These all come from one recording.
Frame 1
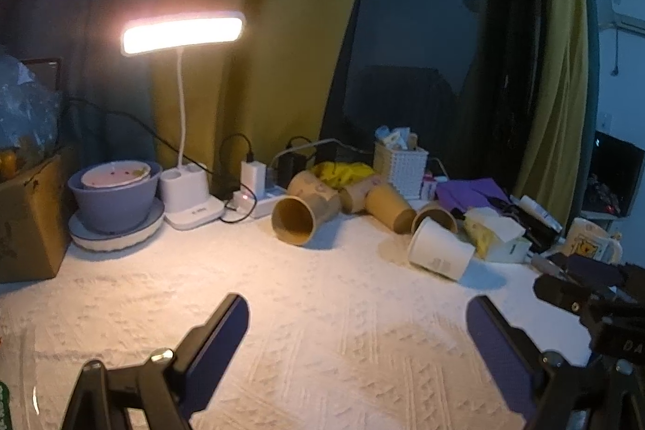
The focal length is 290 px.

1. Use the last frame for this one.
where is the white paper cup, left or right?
right
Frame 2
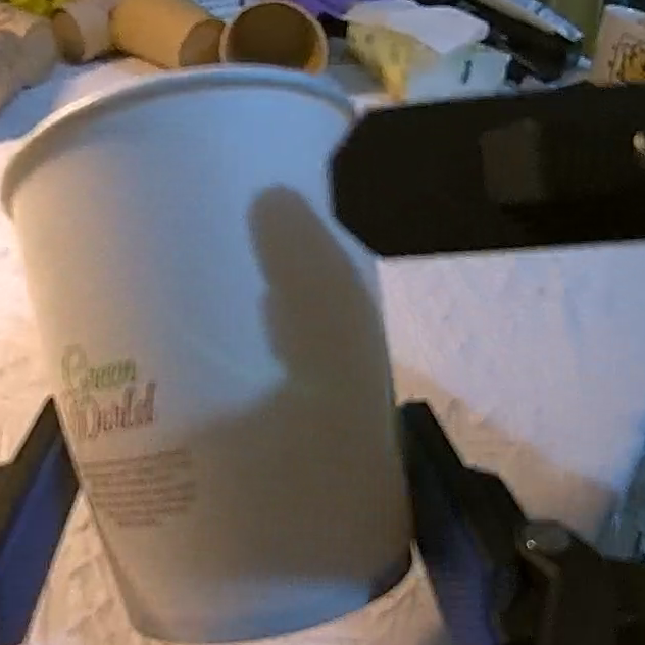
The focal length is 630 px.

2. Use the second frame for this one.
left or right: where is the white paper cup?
left
